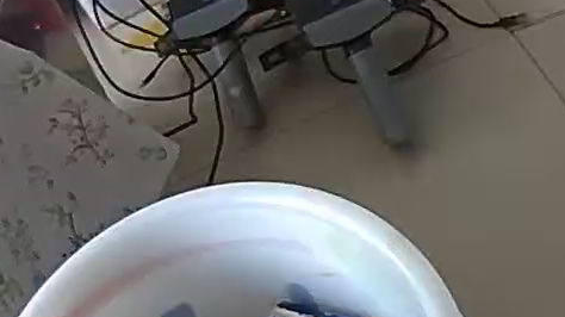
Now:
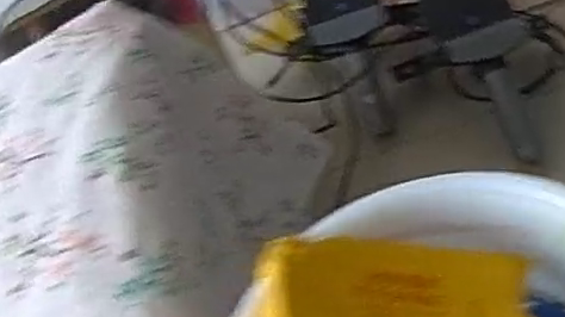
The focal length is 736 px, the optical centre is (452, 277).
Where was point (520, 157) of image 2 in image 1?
[387, 141]
